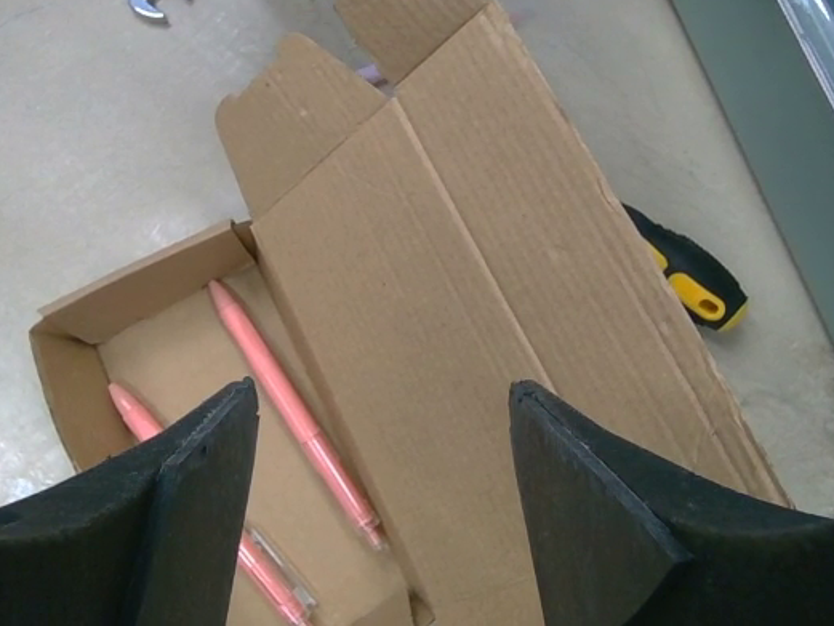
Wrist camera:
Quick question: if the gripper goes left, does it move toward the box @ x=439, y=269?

no

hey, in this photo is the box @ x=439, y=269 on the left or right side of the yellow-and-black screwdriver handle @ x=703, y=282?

left

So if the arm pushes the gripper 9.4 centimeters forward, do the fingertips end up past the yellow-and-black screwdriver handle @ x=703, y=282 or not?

no

